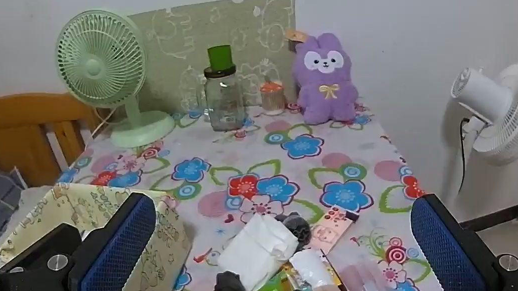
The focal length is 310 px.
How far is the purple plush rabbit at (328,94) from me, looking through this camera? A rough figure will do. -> 26 inches or so.
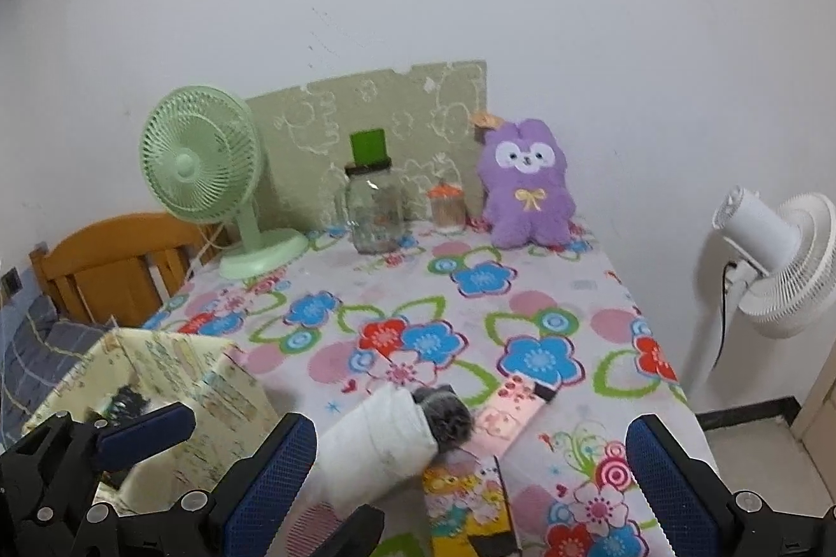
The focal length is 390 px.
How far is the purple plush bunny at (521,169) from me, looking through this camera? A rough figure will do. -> 22 inches or so.
